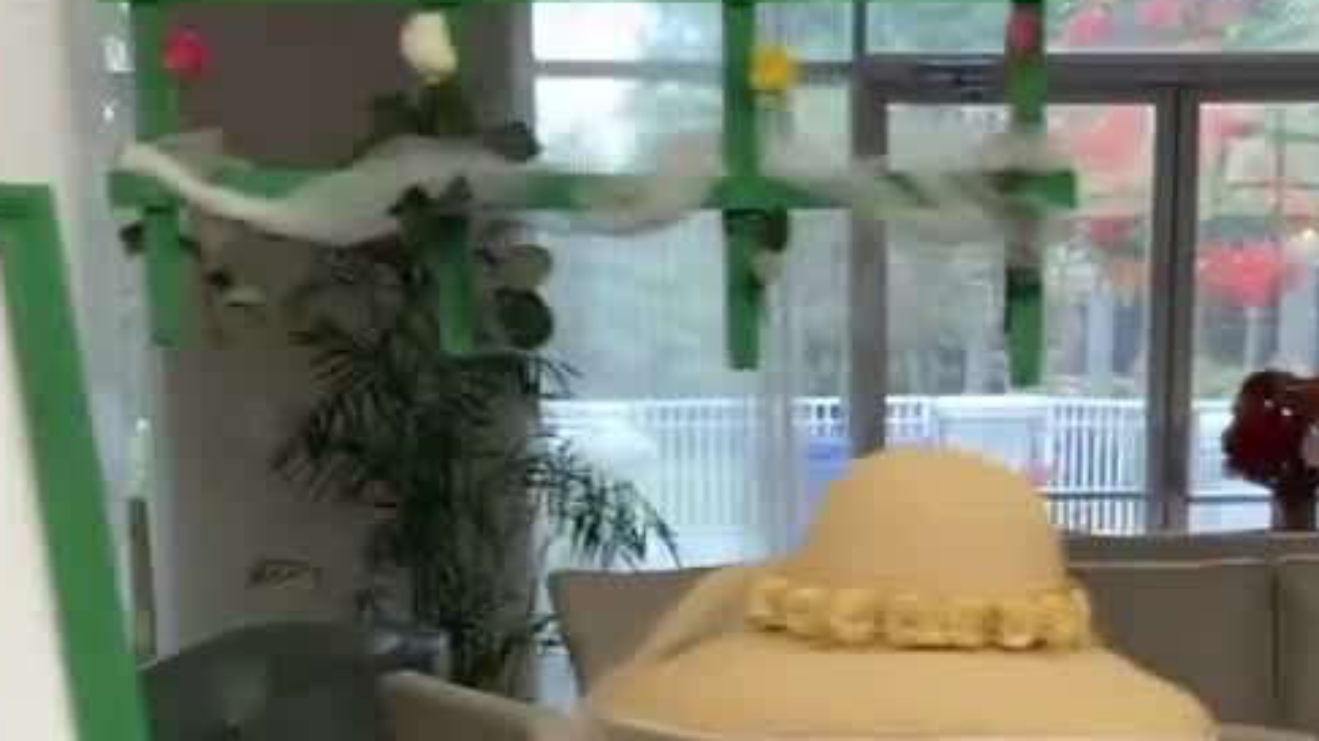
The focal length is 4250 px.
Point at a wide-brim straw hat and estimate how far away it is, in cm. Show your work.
Pixel: (902, 631)
Edges: (603, 679), (1200, 701)
Size in pixels = sqrt((1200 - 603)^2 + (701 - 679)^2) = 597 px
Physical size ≈ 41.1 cm
Distance = focal length * physical size / size in pixels = 4250 * 41.1 / 597 = 292.6 cm
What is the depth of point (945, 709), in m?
2.85
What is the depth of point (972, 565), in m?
2.92
